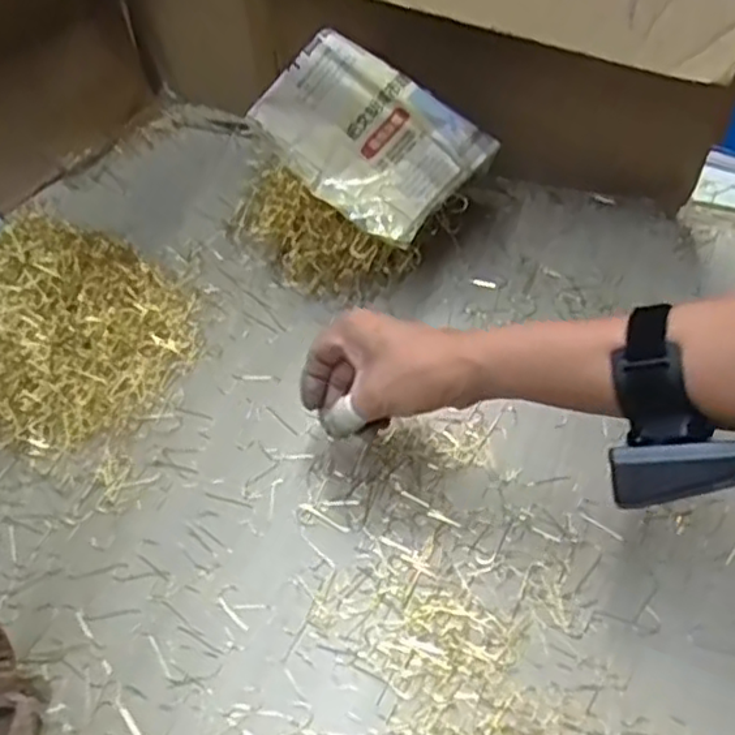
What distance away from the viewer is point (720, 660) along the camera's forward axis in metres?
0.469

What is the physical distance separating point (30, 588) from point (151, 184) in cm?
39.1

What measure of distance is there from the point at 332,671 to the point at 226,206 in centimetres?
42.6

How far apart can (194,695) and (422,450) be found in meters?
0.218

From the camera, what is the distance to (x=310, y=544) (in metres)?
0.522

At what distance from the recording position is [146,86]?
2.612ft

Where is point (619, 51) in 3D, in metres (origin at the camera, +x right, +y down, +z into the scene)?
(0.164, -0.205, 0.512)

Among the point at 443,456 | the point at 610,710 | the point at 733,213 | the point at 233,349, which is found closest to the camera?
the point at 610,710

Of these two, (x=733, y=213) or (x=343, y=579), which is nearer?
(x=343, y=579)

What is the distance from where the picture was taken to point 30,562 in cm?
52.7

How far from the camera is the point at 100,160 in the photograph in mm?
763

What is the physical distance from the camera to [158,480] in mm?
556

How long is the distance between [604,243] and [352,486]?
311 mm

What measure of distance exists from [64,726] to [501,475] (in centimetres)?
31.5

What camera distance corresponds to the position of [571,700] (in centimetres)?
45.8

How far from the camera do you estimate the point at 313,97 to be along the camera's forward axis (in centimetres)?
56.1

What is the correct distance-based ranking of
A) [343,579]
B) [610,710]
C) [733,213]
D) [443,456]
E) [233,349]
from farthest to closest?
1. [733,213]
2. [233,349]
3. [443,456]
4. [343,579]
5. [610,710]

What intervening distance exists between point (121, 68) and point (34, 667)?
1.838 feet

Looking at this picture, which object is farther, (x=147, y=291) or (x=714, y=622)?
(x=147, y=291)

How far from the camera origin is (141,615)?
50.1 cm

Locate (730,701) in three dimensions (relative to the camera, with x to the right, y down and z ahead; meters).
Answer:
(0.209, 0.192, 0.454)

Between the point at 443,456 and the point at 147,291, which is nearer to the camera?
the point at 443,456

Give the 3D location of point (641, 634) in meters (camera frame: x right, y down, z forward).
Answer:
(0.166, 0.162, 0.478)
